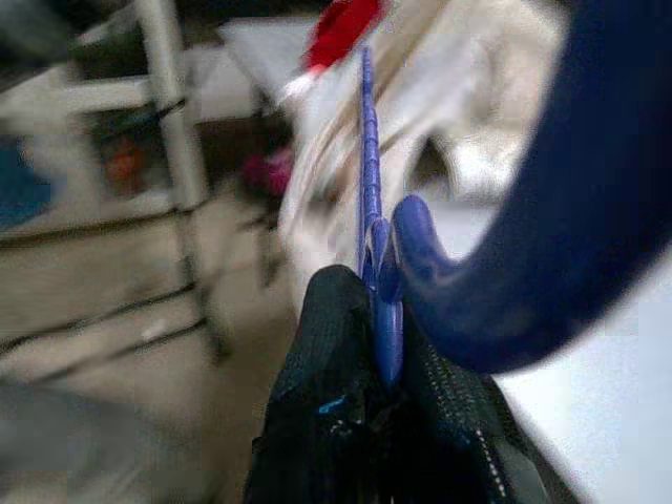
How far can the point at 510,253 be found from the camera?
5.6 centimetres

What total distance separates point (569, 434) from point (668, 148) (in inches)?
9.78

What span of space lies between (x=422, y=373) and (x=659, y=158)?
0.039 m

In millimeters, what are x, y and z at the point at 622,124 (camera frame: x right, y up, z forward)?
(30, 13, 44)

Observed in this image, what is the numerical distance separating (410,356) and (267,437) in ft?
0.079

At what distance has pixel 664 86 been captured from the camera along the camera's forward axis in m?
0.041

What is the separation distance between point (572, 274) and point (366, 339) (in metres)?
0.031

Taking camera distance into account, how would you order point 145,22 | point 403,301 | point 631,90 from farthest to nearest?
point 145,22 → point 403,301 → point 631,90

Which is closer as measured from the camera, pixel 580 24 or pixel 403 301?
pixel 580 24

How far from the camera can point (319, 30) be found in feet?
1.915

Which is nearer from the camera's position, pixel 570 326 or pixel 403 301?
pixel 570 326

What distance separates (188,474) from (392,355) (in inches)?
35.69

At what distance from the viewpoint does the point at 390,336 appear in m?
0.068

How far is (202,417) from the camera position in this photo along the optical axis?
87.4 centimetres

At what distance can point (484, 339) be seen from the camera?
0.058m

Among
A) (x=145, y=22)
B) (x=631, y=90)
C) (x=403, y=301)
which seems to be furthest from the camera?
(x=145, y=22)

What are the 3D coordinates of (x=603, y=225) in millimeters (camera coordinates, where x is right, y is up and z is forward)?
(29, 2, 46)

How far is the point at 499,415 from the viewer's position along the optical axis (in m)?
0.061

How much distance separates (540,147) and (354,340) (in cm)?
3.7

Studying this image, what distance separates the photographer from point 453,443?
0.188ft

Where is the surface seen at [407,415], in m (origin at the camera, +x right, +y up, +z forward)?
(0.011, -0.024, 0.062)

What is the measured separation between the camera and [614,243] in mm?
46
